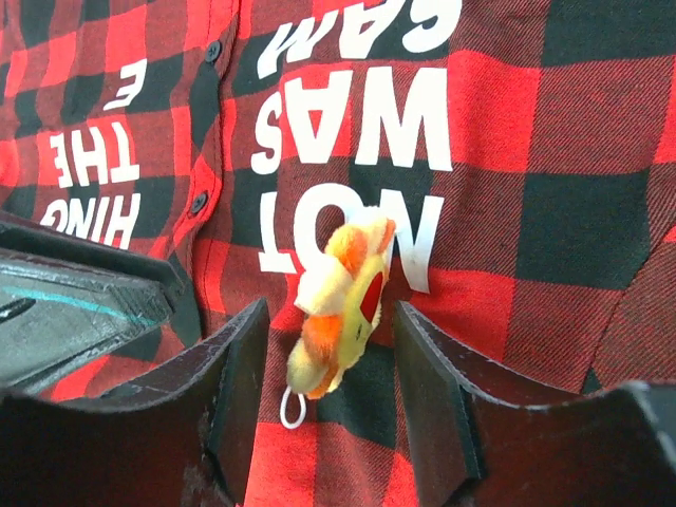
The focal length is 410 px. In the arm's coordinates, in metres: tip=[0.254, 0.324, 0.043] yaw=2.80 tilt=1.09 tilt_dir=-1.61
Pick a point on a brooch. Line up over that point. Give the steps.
Brooch: at (343, 302)
Going straight down, the gripper lands at: (358, 312)
Error right in the picture ≈ 0.015 m, ignoring height (the point only appears left of the landing spot because of the viewpoint)
Error up in the picture ≈ 0.002 m
Picture right, in the arm's axes = (cos(yaw), sin(yaw)) = (cos(2.80), sin(2.80)) = (-0.942, 0.335)
Picture up, in the arm's axes = (-sin(yaw), cos(yaw)) = (-0.335, -0.942)
Move = error right × picture right + error up × picture up = 0.015 × (-0.942, 0.335) + 0.002 × (-0.335, -0.942) = (-0.015, 0.003) m
Goal = tip + move = (0.254, 0.324) + (-0.015, 0.003) = (0.239, 0.327) m
Length of the move = √((-0.015)² + 0.003²) = 0.015 m
Lined up to begin with (within 0.02 m)? 0.015 < 0.02, so yes
